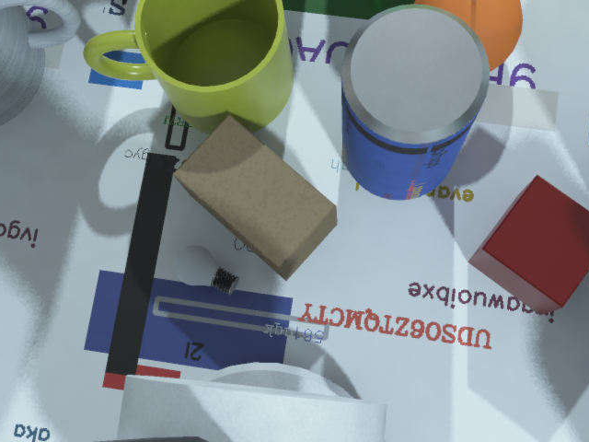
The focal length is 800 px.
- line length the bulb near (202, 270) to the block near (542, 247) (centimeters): 18.2
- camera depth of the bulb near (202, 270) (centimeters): 44.5
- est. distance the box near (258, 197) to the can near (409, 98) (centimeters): 10.6
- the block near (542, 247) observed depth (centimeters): 40.6
